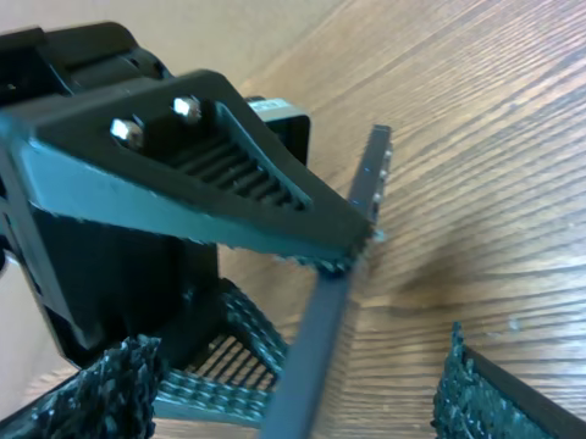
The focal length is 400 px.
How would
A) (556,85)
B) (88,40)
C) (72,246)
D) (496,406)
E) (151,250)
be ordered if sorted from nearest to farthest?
1. (496,406)
2. (72,246)
3. (151,250)
4. (88,40)
5. (556,85)

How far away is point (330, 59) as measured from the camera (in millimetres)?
429

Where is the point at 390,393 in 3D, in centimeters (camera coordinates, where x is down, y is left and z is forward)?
(9.6, -5.4, 21.7)

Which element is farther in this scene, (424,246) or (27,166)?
(424,246)

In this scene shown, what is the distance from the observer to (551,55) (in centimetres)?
23.4

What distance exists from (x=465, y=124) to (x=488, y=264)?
0.100 metres

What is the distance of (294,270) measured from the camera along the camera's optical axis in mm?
320

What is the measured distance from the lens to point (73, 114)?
93 millimetres

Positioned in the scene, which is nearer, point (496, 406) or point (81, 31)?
point (496, 406)

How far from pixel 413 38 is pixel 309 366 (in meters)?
0.337

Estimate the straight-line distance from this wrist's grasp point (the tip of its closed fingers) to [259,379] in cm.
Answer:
6.2

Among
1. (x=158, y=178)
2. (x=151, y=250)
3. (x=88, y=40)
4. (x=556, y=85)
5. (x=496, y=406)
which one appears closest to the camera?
(x=496, y=406)

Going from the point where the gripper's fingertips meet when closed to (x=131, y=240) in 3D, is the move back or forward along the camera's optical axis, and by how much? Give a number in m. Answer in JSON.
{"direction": "forward", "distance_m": 0.039}

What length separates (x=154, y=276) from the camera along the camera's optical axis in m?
0.150

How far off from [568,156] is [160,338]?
21.7 centimetres

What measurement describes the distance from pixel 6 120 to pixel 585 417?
218mm

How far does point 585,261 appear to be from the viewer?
0.176 m

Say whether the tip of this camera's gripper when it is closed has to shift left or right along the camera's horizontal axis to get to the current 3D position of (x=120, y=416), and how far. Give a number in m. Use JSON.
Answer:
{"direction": "left", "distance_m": 0.036}

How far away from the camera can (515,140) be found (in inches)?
8.91

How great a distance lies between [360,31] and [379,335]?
12.51 inches

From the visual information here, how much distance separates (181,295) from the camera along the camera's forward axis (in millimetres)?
171

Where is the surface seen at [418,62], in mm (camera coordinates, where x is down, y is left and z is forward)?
(-128, -102, 320)

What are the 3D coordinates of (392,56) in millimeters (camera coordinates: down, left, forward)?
(-145, -89, 349)

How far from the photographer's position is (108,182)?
0.288 ft

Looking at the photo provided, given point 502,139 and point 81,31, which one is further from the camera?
point 502,139

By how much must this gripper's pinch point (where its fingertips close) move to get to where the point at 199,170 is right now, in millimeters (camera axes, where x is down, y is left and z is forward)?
(-47, 26, 10)
